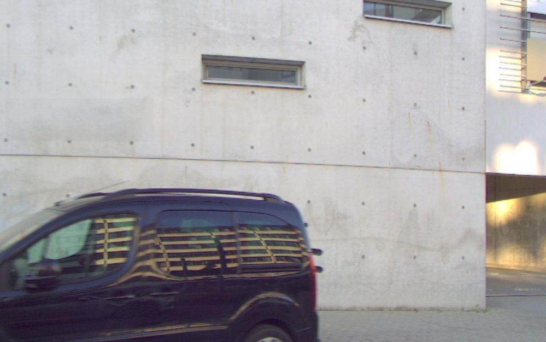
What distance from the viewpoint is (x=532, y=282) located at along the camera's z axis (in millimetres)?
17887

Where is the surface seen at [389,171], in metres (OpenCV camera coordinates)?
(2.35, 0.04, 11.49)

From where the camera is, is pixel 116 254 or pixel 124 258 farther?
pixel 116 254

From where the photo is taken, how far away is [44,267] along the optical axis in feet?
12.6

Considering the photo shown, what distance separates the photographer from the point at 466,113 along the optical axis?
12343mm

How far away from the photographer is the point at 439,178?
1191 cm

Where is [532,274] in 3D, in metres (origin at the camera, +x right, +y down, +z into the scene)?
(9.09, 3.61, 20.01)

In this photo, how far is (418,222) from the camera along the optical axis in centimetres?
1162

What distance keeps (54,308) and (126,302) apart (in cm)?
55

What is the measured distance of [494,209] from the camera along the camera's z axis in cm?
2454

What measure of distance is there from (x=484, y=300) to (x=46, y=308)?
12076mm

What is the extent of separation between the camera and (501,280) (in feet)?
59.6

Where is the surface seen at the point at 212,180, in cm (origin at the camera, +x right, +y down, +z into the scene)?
(-119, 18, 1037)

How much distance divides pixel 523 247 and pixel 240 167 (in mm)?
17467

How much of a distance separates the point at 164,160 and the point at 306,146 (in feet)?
9.34

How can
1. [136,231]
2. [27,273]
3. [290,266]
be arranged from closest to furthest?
[27,273] < [136,231] < [290,266]

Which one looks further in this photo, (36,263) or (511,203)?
(511,203)

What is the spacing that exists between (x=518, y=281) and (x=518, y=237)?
6237 millimetres

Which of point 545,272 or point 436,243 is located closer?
point 436,243

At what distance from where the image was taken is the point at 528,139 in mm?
20853

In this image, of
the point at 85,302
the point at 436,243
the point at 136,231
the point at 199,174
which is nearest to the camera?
the point at 85,302

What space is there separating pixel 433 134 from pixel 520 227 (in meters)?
14.1

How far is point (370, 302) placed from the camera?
1104 cm
